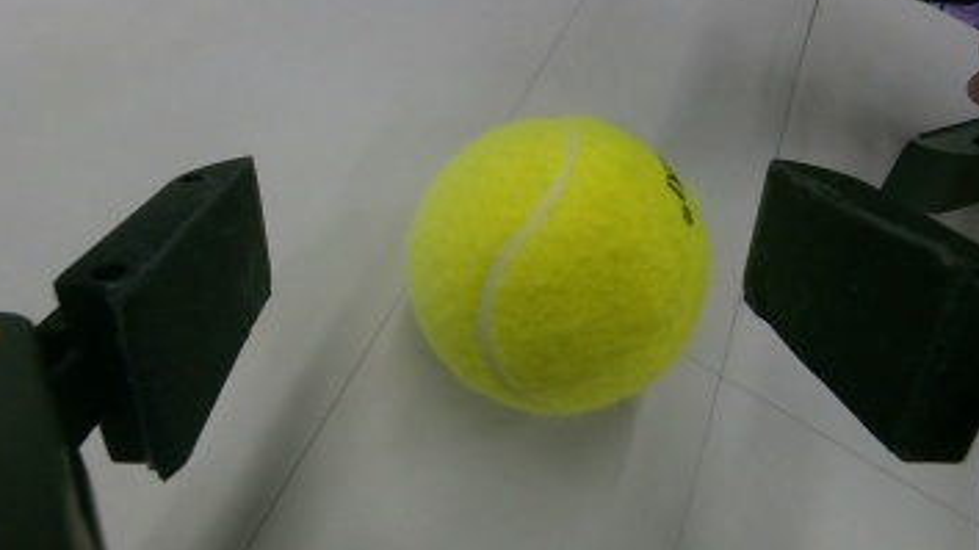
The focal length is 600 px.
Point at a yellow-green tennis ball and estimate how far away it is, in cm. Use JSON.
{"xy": [557, 236], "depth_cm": 10.9}
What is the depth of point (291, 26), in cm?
19.5
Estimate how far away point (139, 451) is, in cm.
7.4
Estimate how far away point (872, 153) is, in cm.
24.4
